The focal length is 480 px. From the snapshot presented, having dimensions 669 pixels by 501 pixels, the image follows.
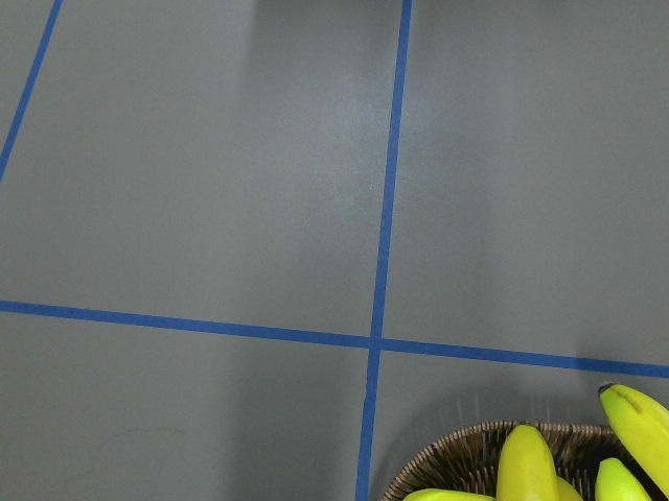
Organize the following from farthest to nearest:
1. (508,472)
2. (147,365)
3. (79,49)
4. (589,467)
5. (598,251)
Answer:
(79,49) > (598,251) > (147,365) > (589,467) > (508,472)

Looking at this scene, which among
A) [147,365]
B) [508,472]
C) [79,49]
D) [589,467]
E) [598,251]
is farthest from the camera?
[79,49]

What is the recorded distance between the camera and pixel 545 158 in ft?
1.572

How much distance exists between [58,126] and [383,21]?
0.360 meters

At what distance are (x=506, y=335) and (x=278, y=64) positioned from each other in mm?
356

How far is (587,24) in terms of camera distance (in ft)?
1.735

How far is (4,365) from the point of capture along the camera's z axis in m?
0.417

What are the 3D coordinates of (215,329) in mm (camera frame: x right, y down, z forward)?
(-105, 71, 427)

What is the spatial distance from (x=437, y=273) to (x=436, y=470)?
16.5 centimetres

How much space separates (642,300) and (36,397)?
0.539m

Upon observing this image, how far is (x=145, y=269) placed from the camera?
44.3 cm

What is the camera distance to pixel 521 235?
17.90 inches

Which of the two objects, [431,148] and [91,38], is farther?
[91,38]

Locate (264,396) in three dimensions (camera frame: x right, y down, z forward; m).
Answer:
(-0.059, 0.125, 0.410)

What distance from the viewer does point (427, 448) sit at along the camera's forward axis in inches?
14.59

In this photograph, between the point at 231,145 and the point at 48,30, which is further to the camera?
the point at 48,30

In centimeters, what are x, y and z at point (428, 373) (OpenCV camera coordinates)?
(8.0, 10.8, 41.7)

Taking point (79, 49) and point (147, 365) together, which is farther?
point (79, 49)

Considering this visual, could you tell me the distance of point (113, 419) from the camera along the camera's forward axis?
1.325ft

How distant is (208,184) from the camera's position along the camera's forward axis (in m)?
0.470

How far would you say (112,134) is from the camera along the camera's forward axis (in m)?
0.486

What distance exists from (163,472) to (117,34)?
446mm

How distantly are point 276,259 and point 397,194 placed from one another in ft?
0.434
